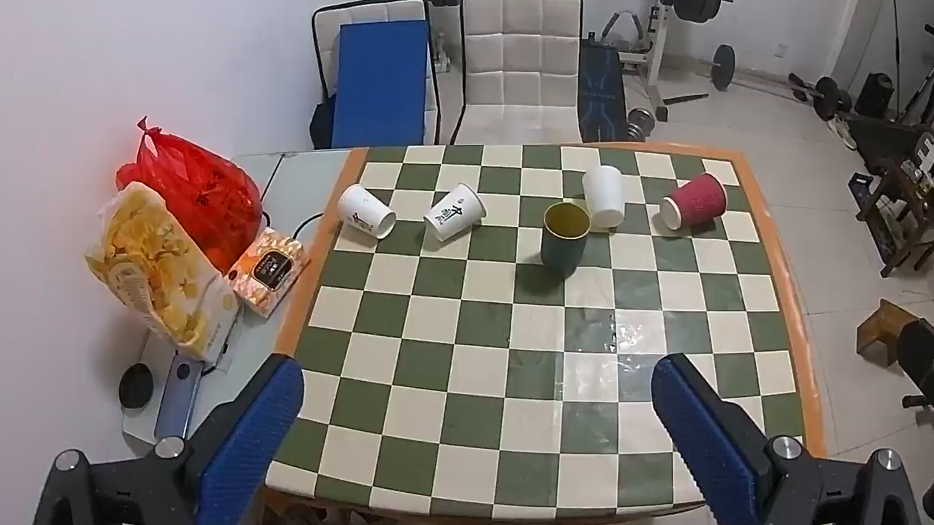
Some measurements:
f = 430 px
Scanning this image left to right, as in English, would you reach the ribbed red cup @ (694, 203) before or after the centre? -> after
To slide the ribbed red cup @ (694, 203) toward the centre of the photo, which side of it should you push on, right or left? -> right
